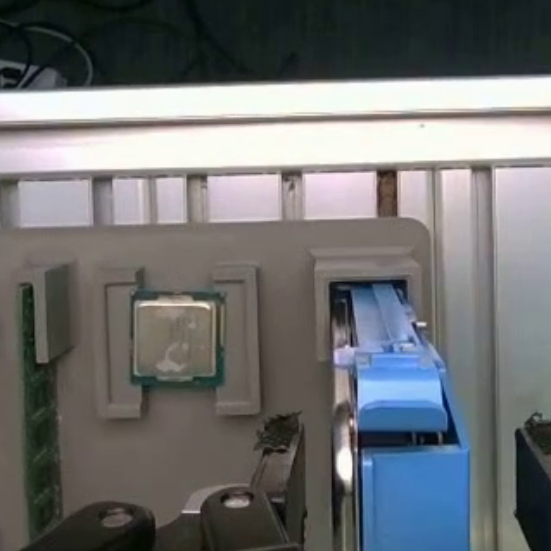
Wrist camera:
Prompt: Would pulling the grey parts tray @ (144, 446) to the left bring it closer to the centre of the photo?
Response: no

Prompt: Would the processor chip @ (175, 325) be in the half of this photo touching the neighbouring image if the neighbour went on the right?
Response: no

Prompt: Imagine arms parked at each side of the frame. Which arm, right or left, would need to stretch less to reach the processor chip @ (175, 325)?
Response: left

